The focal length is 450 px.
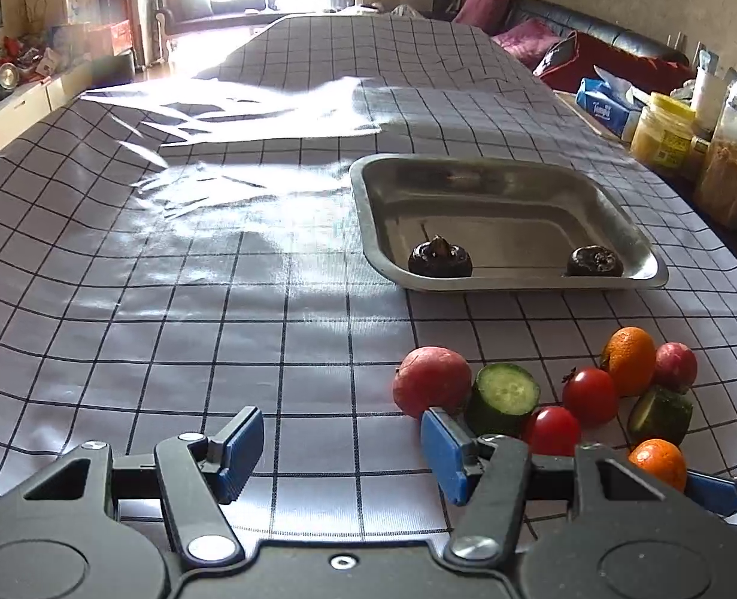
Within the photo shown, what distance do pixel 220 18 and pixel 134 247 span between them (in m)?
4.312

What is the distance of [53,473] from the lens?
69 mm

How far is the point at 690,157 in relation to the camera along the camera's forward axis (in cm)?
51.9

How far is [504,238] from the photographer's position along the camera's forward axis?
0.371m

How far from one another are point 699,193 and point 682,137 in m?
0.083

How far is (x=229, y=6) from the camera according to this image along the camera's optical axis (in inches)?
142.46

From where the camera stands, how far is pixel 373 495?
202 mm

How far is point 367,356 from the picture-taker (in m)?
0.266

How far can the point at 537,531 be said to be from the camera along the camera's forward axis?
0.186 m

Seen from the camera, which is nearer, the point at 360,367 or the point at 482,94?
the point at 360,367

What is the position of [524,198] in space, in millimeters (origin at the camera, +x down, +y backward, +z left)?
(-99, -413, -154)

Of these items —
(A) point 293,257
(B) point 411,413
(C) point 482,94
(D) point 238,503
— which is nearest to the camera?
(D) point 238,503

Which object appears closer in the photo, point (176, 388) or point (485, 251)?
point (176, 388)

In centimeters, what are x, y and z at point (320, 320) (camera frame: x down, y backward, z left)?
(1.3, -28.5, 3.1)

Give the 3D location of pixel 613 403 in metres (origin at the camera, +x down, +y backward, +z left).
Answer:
(0.058, -0.223, -0.140)

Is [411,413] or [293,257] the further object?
[293,257]

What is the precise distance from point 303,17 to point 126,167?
0.582 m

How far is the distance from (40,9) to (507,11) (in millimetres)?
3901

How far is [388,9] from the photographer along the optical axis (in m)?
3.452

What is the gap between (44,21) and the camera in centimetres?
251.8

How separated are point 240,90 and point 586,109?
23.43 inches

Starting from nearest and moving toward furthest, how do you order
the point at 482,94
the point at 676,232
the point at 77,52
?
the point at 676,232
the point at 482,94
the point at 77,52

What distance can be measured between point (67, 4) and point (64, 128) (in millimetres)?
3869
